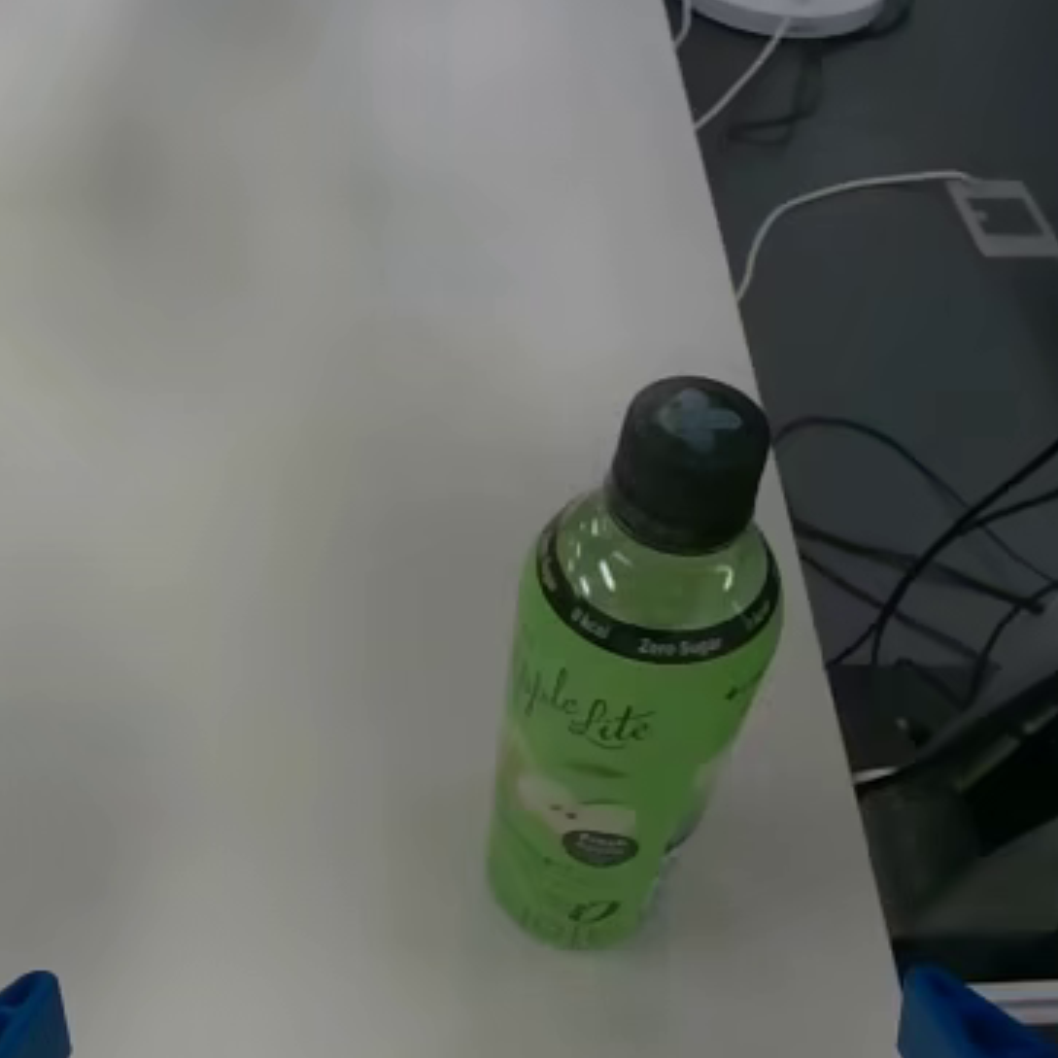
Q: Is the bottle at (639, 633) or the black cap at (683, 467) wider in reality?
A: bottle
Q: In the camera's frame, what displacement brings the black cap at (683, 467) to where the bottle at (639, 633) is? Give left/right, up/down and forward/back. [inches] Positive means right and up and forward.
A: (-0.2, -1.2, 1.0)
